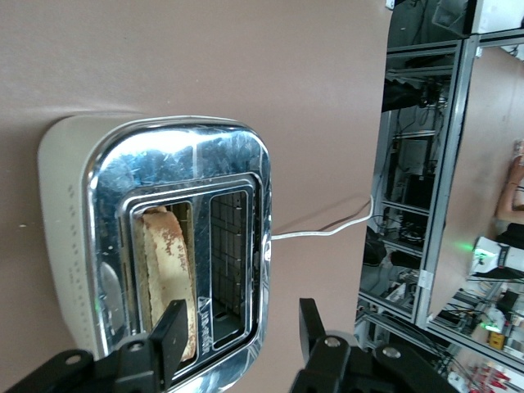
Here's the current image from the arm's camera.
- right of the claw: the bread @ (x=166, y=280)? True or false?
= False
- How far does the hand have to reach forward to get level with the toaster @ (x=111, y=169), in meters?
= 0.029
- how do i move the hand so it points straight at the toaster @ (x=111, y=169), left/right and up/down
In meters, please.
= left by 0.078 / up by 0.073
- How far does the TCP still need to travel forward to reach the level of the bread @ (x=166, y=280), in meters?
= 0.045
